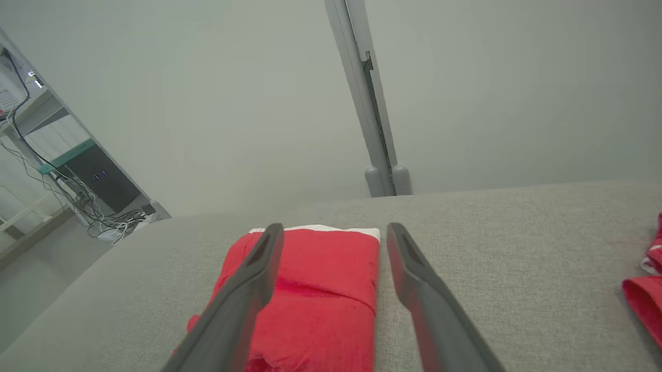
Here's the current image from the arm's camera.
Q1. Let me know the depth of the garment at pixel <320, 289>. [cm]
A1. 20.4 centimeters

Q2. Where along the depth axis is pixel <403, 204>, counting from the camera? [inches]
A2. 13.2 inches

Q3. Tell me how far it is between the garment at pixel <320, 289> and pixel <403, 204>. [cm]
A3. 18.1 centimeters

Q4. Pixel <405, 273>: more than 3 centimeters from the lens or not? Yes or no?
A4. yes

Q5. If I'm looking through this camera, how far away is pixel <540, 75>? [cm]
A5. 43.0 centimeters

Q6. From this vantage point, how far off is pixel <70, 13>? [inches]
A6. 24.2 inches

